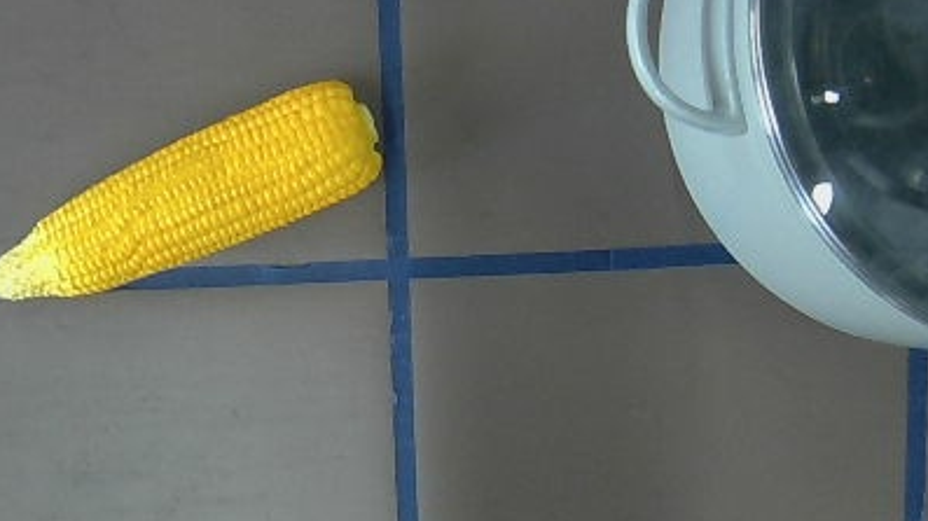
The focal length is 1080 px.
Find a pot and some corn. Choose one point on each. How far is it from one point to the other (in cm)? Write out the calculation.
Pot: at (891, 75), depth ≈ 43.5 cm
Corn: at (279, 162), depth ≈ 44.6 cm
Difference across the image ≈ 25.0 cm
Depth difference = 44.6 - 43.5 = 1.1 cm
Total distance = √(difference across the image² + depth difference²) = √(25.0² + 1.1²) = 25.0 cm
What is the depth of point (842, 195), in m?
0.37
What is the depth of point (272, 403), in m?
0.51
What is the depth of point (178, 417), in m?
0.51
